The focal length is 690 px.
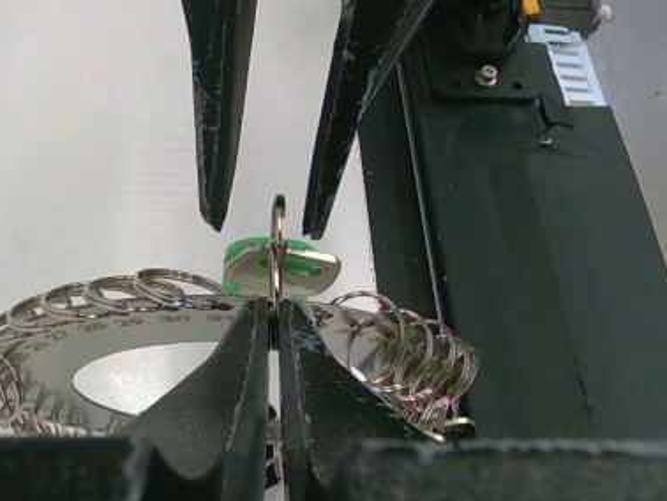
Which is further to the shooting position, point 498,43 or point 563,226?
point 498,43

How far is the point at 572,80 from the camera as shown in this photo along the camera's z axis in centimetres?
46.5

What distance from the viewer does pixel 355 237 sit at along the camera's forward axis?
386mm

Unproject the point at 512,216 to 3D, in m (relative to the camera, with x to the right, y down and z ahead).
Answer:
(0.102, -0.020, 0.406)

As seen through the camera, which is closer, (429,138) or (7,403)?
(7,403)

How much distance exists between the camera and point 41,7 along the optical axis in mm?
421

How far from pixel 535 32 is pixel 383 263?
0.707 feet

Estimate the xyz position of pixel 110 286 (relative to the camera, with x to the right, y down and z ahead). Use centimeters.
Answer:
(-5.1, 0.8, 15.5)

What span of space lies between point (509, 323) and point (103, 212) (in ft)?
0.733

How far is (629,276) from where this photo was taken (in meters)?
0.401

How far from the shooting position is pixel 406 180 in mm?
420

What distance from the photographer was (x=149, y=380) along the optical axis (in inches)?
12.79

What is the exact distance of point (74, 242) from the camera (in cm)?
35.2

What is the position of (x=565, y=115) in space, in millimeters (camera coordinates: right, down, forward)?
(146, -85, 447)

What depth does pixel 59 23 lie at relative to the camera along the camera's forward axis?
0.418 meters

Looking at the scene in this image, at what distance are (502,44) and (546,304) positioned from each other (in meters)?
0.177

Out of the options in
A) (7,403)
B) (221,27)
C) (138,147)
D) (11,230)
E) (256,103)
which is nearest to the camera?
(221,27)

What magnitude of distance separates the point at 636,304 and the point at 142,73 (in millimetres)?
314

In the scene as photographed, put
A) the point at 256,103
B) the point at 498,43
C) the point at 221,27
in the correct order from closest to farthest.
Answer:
the point at 221,27, the point at 256,103, the point at 498,43

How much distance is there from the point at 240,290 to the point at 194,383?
0.067 meters

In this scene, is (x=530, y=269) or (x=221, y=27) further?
(x=530, y=269)

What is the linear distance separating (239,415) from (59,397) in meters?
0.125

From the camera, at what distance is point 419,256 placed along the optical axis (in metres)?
0.395
